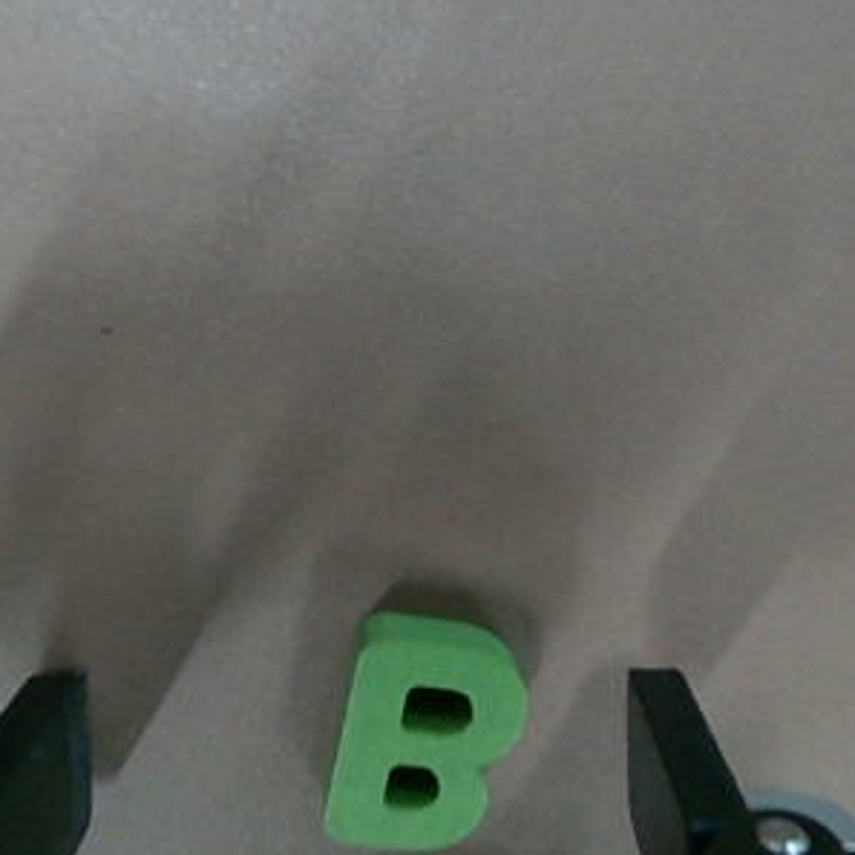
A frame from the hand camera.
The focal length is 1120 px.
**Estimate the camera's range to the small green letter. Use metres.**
about 0.156 m

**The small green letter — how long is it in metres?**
about 0.033 m

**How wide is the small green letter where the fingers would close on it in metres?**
about 0.023 m

